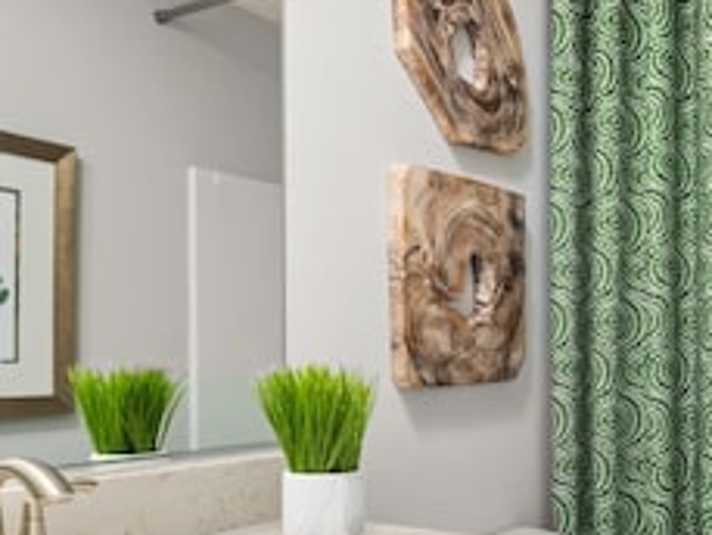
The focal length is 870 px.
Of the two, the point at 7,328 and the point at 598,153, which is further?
the point at 598,153

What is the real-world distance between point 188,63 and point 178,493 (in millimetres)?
608

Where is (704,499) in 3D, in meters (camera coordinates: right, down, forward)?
(0.76, 0.51, 1.76)

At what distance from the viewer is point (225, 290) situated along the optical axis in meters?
1.38

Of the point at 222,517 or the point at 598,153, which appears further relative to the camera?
the point at 598,153

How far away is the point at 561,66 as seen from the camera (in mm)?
2033

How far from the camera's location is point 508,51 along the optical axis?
6.32 ft

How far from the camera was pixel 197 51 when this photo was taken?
1373 mm

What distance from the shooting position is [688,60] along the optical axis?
1.93 metres

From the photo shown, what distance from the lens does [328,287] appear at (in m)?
1.55

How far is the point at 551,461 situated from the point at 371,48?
1.02 meters

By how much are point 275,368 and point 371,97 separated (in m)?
0.53

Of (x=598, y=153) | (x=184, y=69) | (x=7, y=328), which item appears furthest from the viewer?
(x=598, y=153)

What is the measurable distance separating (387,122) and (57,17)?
0.62m

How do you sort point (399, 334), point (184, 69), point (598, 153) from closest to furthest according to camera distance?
1. point (184, 69)
2. point (399, 334)
3. point (598, 153)

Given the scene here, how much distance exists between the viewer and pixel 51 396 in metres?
1.18

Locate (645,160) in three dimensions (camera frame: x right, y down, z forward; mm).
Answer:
(664, -250, 1925)

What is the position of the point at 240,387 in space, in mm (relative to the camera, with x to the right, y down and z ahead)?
(-163, 187, 1401)

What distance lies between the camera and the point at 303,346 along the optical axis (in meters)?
1.50

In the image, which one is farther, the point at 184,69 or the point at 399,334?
the point at 399,334

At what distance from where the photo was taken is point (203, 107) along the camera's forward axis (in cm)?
138

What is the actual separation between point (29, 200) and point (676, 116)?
1.36 metres

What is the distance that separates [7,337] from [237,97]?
49 centimetres
